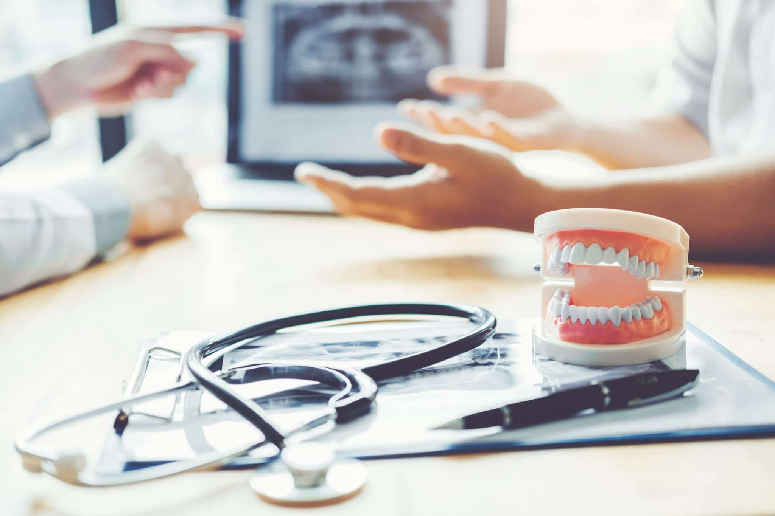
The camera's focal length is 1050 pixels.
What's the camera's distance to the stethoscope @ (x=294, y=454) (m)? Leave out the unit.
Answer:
0.417
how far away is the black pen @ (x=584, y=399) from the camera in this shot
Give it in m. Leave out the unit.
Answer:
0.469
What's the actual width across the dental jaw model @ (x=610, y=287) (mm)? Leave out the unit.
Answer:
80
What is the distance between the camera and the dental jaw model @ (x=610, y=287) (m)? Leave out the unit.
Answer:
0.563
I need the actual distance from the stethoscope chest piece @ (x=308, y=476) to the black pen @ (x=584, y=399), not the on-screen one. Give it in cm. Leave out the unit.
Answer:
13.4
